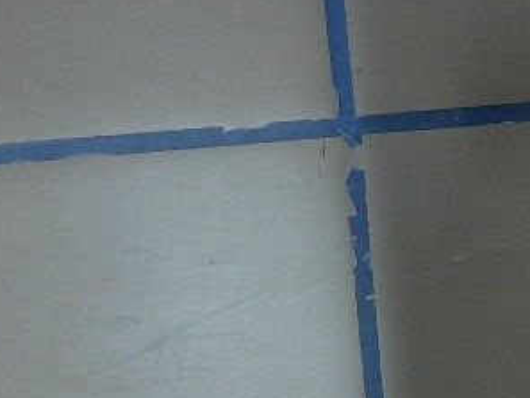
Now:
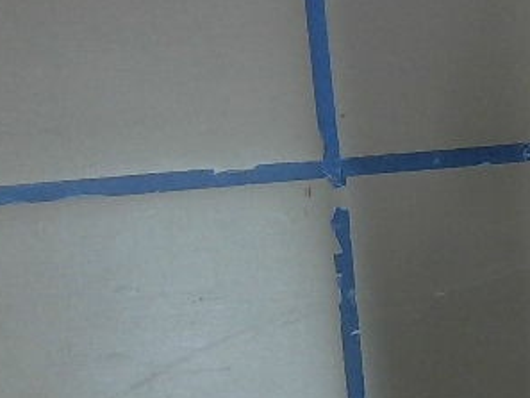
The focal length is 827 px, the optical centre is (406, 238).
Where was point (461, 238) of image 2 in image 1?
[481, 200]
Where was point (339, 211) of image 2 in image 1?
[355, 171]
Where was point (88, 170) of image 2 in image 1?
[93, 127]
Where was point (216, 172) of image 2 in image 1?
[227, 130]
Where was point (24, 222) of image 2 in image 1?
[28, 180]
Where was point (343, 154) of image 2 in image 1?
[358, 112]
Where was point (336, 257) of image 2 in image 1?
[351, 219]
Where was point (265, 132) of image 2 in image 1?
[276, 88]
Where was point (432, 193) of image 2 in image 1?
[452, 153]
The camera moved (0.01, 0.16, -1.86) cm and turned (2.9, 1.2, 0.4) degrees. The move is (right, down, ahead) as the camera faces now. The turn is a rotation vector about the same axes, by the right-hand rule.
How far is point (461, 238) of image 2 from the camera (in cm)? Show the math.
Match in image 1: (481, 200)
Lens distortion: small
With the camera's turn undone = (481, 200) rotated by (-2.9, -1.2, -0.4) degrees = (463, 241)
Shift in y = 241 - 238 = 3 px, too small to triangulate
Depth by eye ≈ 45.3 cm
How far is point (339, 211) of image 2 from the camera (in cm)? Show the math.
Match in image 1: (355, 171)
Lens distortion: small
With the camera's turn undone = (355, 171) rotated by (-2.9, -1.2, -0.4) degrees = (337, 213)
Shift in x = 337 - 339 = -2 px, too small to triangulate
Depth by eye ≈ 44.7 cm
